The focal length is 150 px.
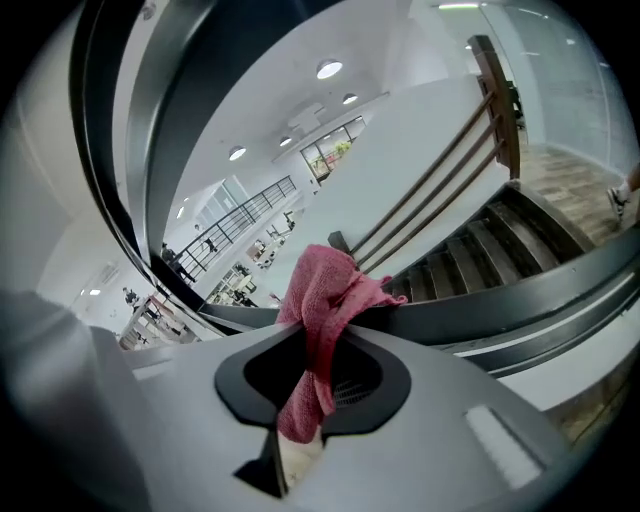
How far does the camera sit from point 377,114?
0.888 metres

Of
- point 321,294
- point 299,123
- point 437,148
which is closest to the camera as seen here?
point 321,294

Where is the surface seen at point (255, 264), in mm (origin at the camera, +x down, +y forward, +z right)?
(455, 4676, -2074)

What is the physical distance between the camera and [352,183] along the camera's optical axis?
52.41 inches

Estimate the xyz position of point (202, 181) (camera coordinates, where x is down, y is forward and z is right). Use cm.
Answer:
(-200.9, 351.9, -339.6)

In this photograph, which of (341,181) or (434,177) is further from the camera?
(341,181)

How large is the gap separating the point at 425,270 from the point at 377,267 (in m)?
0.580

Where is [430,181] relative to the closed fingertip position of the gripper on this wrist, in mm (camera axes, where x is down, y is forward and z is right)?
(-634, 930, 942)

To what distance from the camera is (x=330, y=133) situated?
17.706 feet

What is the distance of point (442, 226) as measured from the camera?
1.217m

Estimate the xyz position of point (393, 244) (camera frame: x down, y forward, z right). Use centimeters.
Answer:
(-6.6, 156.2, 81.6)

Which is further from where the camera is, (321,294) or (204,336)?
(204,336)

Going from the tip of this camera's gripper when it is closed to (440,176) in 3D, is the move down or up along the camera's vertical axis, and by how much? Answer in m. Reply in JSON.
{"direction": "up", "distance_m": 0.665}

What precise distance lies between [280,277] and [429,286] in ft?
8.136

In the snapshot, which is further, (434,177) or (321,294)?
(434,177)

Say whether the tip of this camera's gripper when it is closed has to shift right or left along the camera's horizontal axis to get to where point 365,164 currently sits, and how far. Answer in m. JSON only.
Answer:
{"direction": "right", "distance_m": 0.409}

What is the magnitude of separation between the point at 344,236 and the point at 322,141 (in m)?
6.068

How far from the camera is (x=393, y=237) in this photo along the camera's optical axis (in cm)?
150.5

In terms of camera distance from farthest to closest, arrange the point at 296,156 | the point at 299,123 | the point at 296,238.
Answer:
1. the point at 296,156
2. the point at 299,123
3. the point at 296,238

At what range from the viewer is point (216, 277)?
12.027 ft

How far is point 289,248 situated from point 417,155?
6.327 ft

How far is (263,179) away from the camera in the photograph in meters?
5.785

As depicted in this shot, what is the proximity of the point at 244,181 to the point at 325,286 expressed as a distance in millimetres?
6231

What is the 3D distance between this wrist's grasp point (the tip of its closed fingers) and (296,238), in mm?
1993

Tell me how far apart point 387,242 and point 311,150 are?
21.422 ft

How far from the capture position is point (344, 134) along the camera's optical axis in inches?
207.90

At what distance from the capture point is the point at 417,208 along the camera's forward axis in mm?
1219
